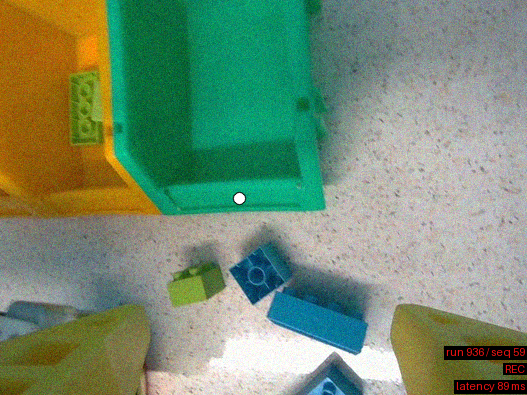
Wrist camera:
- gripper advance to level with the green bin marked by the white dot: 4.9 inches
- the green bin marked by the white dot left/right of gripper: Left
